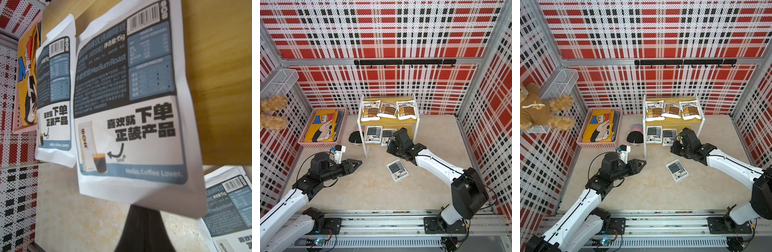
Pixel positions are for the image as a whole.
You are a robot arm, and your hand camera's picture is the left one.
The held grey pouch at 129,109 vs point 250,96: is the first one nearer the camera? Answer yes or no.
no

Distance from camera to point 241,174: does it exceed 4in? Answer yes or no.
yes

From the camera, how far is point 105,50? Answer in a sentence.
In camera coordinates, point 105,50 has a depth of 105mm.

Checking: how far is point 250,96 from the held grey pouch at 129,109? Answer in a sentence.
A string stretched from point 250,96 to the held grey pouch at 129,109 would measure 62mm.

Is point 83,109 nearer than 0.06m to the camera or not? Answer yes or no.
no

